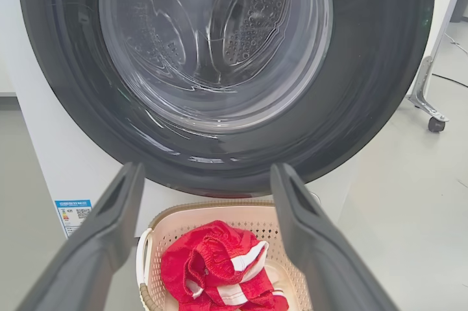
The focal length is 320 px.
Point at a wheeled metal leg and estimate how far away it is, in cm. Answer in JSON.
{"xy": [439, 120], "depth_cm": 110.4}
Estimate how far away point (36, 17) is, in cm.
39.4
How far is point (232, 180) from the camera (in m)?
0.462
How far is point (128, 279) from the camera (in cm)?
59.5
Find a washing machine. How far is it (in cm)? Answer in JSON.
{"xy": [214, 14], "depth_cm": 45.9}
